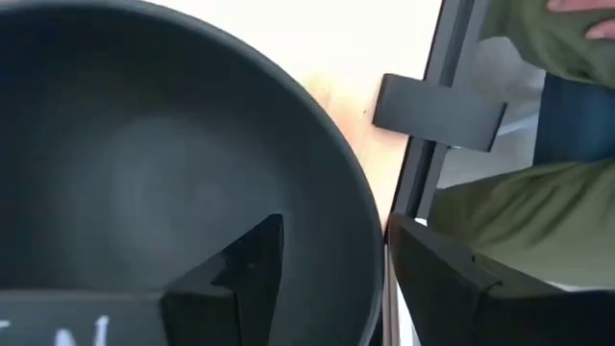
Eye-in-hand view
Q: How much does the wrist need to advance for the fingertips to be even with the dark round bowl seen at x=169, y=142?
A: 4.8 centimetres
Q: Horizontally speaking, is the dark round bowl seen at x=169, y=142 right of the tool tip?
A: no
